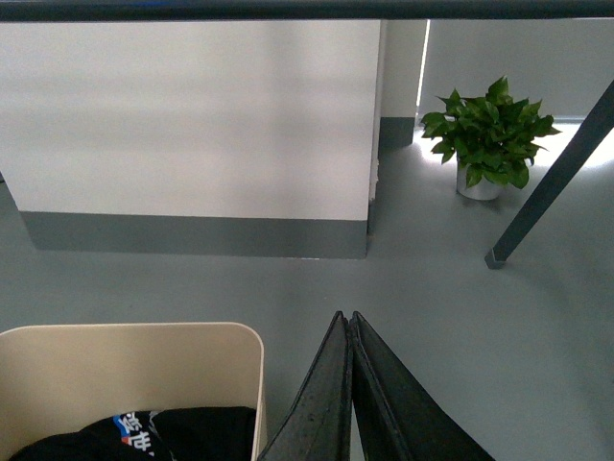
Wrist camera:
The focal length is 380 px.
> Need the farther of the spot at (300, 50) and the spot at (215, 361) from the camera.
the spot at (300, 50)
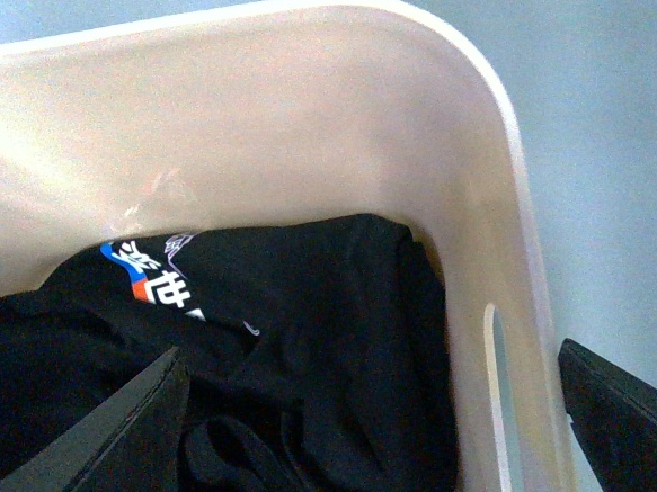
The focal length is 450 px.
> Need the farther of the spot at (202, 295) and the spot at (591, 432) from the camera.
the spot at (202, 295)
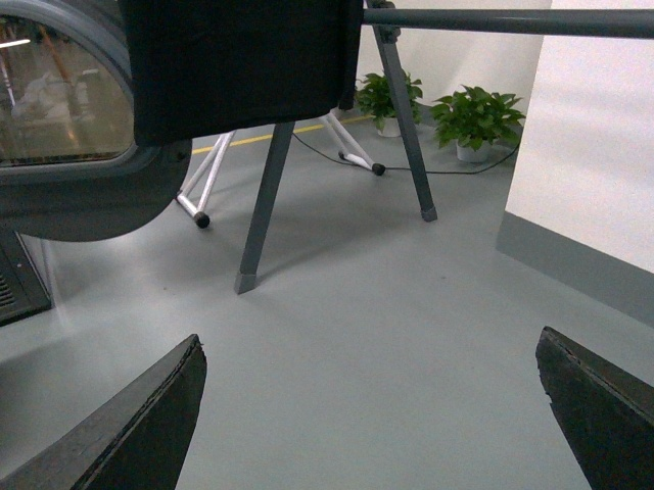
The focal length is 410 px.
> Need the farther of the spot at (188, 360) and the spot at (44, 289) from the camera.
the spot at (44, 289)
